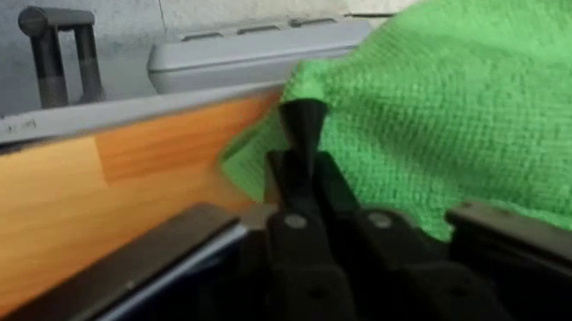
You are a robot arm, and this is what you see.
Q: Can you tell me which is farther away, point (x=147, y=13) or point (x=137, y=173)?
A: point (x=147, y=13)
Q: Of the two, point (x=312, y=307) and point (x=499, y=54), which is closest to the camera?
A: point (x=312, y=307)
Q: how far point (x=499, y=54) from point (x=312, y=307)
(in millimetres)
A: about 117 mm
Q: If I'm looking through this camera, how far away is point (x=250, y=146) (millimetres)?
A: about 196 mm
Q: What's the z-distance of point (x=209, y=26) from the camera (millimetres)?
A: about 763 mm
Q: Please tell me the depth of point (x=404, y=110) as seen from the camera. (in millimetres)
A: about 178 mm
